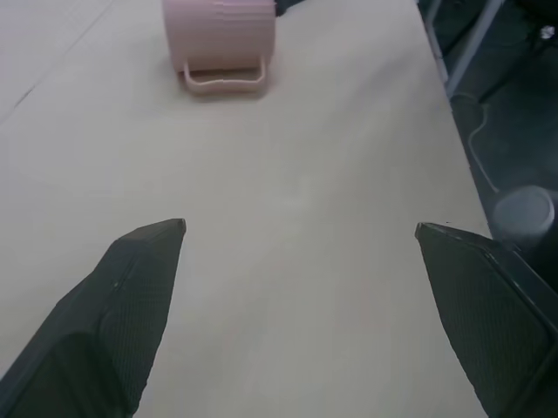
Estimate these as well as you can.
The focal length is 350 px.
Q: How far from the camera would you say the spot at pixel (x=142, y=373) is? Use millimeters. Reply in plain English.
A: The camera is separated from the spot at pixel (x=142, y=373) by 71 mm.
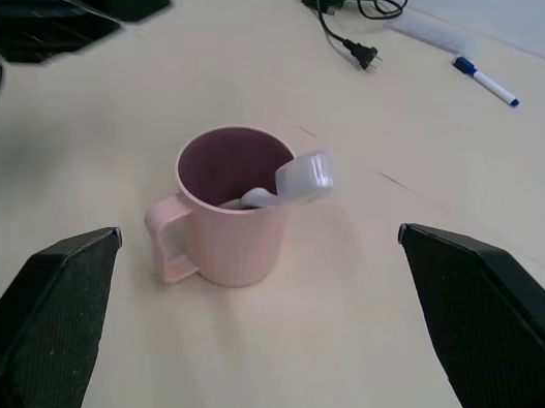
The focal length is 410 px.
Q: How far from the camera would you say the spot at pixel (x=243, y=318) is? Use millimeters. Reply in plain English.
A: The camera is separated from the spot at pixel (x=243, y=318) by 294 mm.
